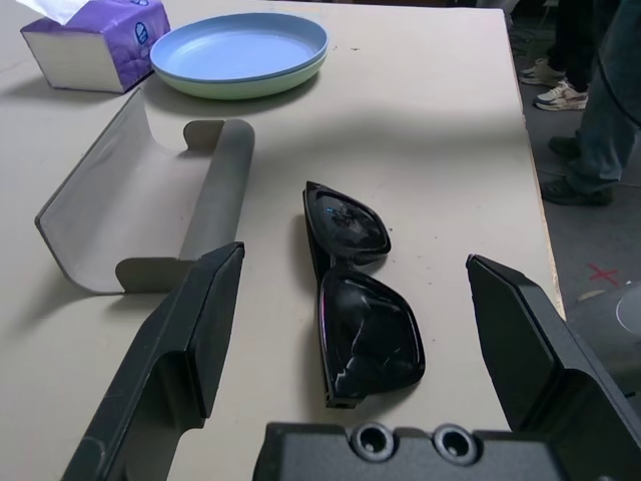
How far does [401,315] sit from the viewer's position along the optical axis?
20.7 centimetres

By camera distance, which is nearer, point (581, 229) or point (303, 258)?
point (303, 258)

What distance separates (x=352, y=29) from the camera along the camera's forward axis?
53.9 cm

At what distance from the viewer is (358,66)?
44.8cm

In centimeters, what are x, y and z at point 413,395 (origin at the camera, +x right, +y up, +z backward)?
(4.3, -7.0, -18.3)

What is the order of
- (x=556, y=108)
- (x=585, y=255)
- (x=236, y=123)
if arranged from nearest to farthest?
(x=236, y=123) < (x=585, y=255) < (x=556, y=108)

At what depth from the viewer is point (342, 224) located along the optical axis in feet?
0.817

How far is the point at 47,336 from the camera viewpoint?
20.9cm

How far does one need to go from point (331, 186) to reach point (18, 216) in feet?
0.728

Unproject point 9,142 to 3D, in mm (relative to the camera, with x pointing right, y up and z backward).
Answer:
(-277, 90, -348)

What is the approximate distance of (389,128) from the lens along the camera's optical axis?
1.153ft

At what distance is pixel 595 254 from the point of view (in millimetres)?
1190

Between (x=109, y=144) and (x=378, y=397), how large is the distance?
0.230 metres

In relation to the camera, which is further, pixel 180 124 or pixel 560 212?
pixel 560 212

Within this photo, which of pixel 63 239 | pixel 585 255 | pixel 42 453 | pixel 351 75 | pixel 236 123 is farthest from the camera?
pixel 585 255

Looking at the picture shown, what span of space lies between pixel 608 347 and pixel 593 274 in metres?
0.944

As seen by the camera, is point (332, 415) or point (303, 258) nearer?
point (332, 415)

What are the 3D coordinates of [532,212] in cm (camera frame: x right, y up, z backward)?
(14.5, 2.1, -26.9)

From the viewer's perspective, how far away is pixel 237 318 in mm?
216

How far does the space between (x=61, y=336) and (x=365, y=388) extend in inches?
6.37

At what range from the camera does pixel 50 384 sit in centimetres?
19.0

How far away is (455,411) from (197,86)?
0.351m

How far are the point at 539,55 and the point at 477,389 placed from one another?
8.144 ft
